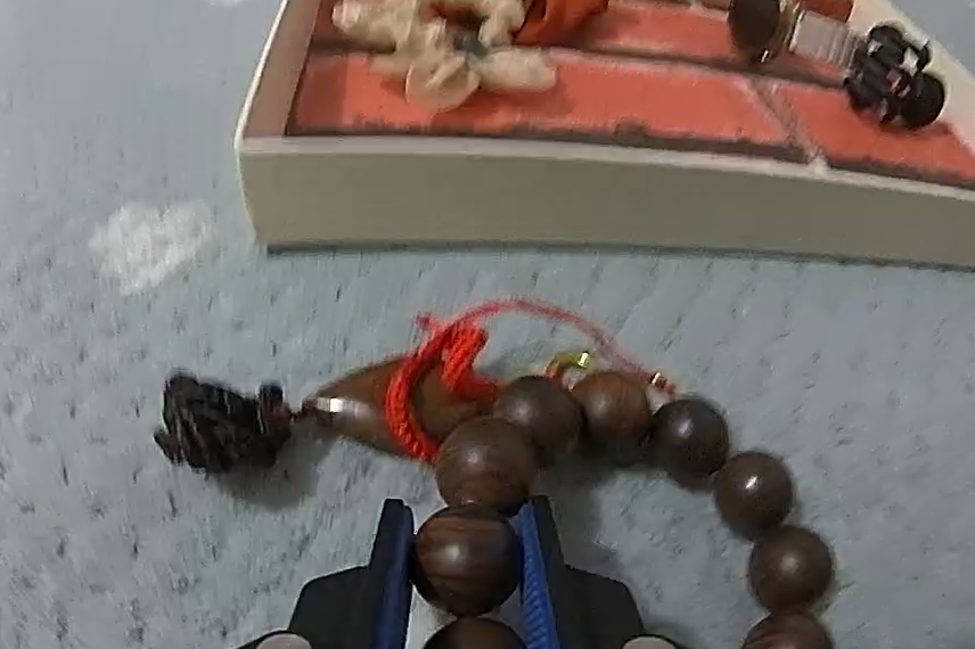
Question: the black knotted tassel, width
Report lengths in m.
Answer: around 0.017 m

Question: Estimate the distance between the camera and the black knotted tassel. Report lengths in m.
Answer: around 0.133 m

